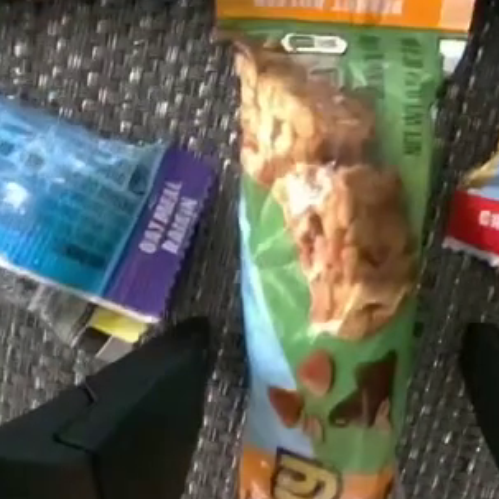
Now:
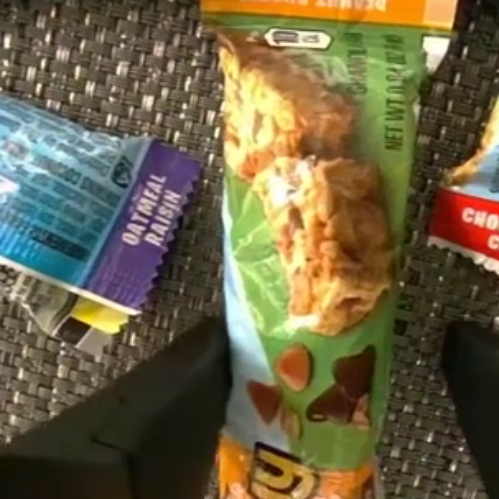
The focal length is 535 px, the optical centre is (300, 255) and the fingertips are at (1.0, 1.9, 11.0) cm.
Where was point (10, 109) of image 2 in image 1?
[24, 118]
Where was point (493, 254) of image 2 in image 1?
out of view
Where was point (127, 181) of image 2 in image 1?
[143, 190]
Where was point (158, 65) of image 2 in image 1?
[172, 70]
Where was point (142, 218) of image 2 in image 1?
[158, 225]
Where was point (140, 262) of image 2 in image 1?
[158, 270]
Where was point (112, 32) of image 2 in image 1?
[124, 38]
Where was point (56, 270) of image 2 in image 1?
[75, 280]
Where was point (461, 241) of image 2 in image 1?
[478, 243]
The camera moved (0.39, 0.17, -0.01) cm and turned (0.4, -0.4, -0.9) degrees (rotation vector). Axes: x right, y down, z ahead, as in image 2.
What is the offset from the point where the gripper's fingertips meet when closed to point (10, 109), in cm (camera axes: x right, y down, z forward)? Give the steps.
In image 1: (24, 118)
Lens distortion: small
Corrected for the turn = (24, 118) rotated by (-0.4, 0.4, 0.9) degrees = (31, 118)
Disparity in x = 31 - 10 = 21 px
Pixels from centre = 31 - 300 = -269 px
Depth = (focal length * move right - pixels from centre * move ahead) / disparity = (535 * 0.39 - (-269) * (-0.01)) / 21 = (208.65 - 2.69) / 21 = 205.96 / 21 = 9.8 cm
Right of the camera = (x - centre x) * depth / focal length = (10 - 300) * 9.8 / 535 = -5.3 cm
Down from the camera = (y - centre y) * depth / focal length = (109 - 255) * 9.8 / 535 = -2.7 cm
From the fingertips = (right, down, depth) - fingertips = (-5.3, -2.7, 9.8) - (1.0, 1.9, 11.0) = (-6.3, -4.6, -1.2) cm
Between the fingers? no
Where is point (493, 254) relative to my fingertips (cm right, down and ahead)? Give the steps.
In image 1: out of view, so can't triangulate
Depth by eye ~ 9.4 cm
Right of the camera = (x - centre x) * depth / focal length = (493 - 300) * 9.4 / 535 = 3.4 cm
Down from the camera = (y - centre y) * depth / focal length = (254 - 255) * 9.4 / 535 = 0.0 cm
From the fingertips = (right, down, depth) - fingertips = (3.4, 0.0, 9.4) - (1.0, 1.9, 11.0) = (2.4, -1.9, -1.6) cm
Between the fingers? no
